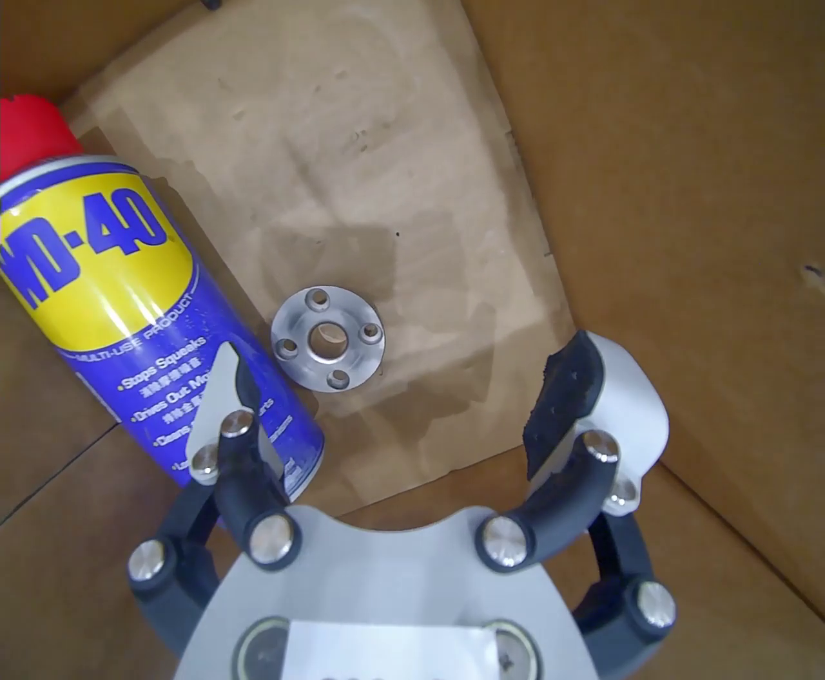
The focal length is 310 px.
<question>How far is the spray can at 129,309 from where the picture was taken? In cm, please.</question>
<answer>10.5 cm</answer>
<question>How broad is the metal flange at 327,347? In cm, please.</question>
<answer>5.5 cm</answer>
<question>Tell me how far into the scene the metal flange at 327,347 sits, measured from the camera. In cm, please.</question>
<answer>15.5 cm</answer>
